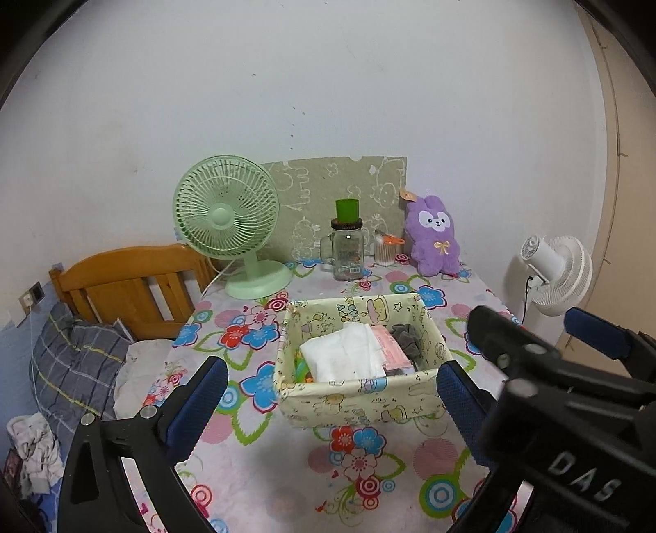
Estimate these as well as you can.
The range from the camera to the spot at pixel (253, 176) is 401 millimetres.
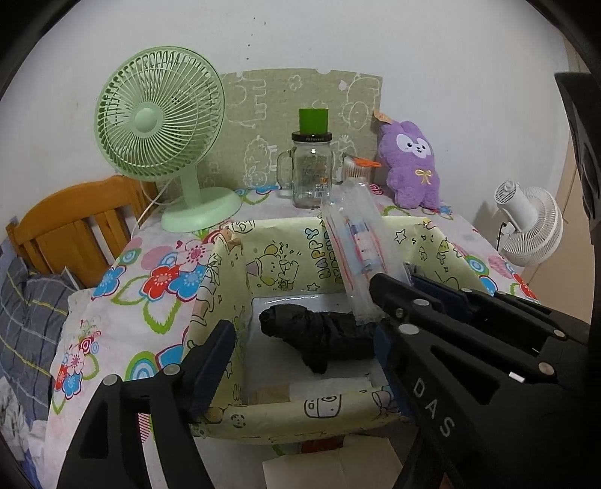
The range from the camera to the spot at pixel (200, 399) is 66 millimetres.
